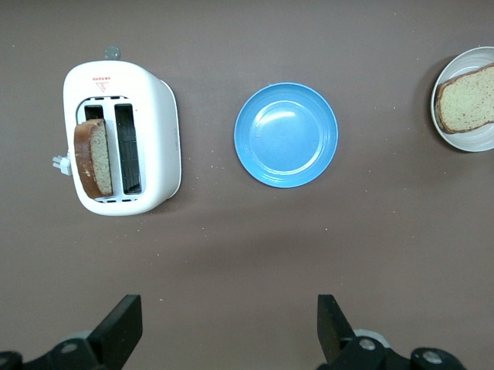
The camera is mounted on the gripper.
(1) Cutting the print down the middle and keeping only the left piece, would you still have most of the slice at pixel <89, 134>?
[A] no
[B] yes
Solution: B
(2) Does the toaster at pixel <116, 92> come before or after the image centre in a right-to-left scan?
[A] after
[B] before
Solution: A
